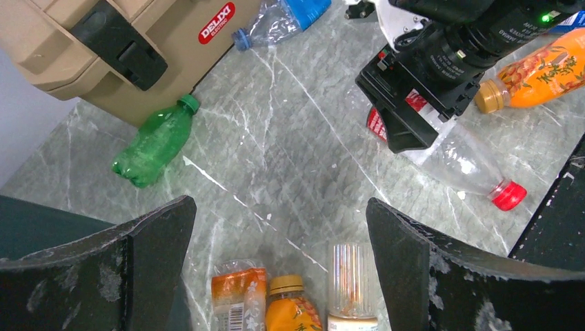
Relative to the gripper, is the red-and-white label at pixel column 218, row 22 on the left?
Yes.
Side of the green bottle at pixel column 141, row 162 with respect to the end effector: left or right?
The answer is left.
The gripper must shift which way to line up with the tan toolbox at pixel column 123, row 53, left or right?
Pretty sure it's left.
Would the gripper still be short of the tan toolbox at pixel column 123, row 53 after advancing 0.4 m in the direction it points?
No.
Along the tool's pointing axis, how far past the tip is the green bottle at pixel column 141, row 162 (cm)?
18.7 cm forward.
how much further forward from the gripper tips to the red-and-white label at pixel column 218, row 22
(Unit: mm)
The red-and-white label at pixel column 218, row 22 is 375 mm ahead.
